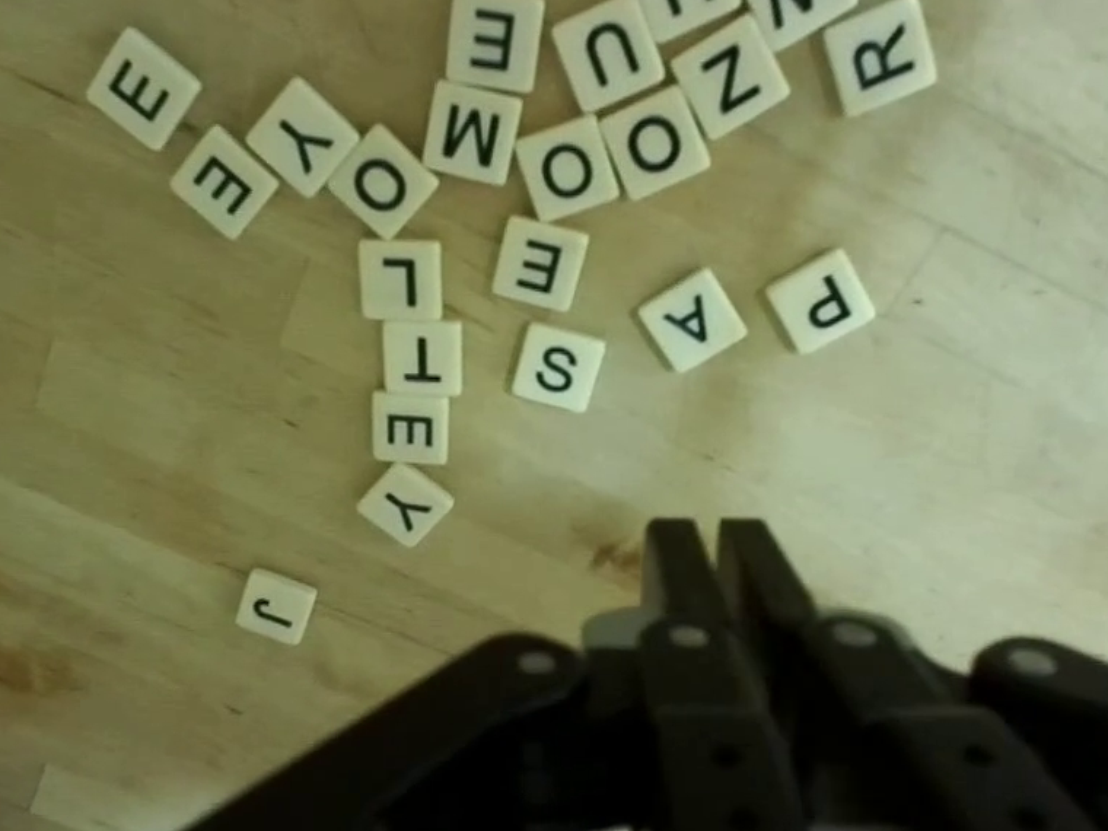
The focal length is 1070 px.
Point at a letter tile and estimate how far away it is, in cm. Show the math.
Pixel: (538, 263)
Opposite edges: (499, 254), (578, 274)
Apparent size = √((578 - 499)² + (274 - 254)²) = 81 px
True size ≈ 1.9 cm
Distance from the camera = focal length · true size / apparent size = 1070 · 1.9 / 81 = 25.1 cm
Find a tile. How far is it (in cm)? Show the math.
Pixel: (691, 318)
Opposite edges: (655, 344), (728, 299)
Apparent size = √((728 - 655)² + (344 - 299)²) = 86 px
True size ≈ 1.9 cm
Distance from the camera = focal length · true size / apparent size = 1070 · 1.9 / 86 = 23.6 cm
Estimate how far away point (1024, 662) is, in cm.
12.0
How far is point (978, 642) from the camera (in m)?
0.28
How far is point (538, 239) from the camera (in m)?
0.24
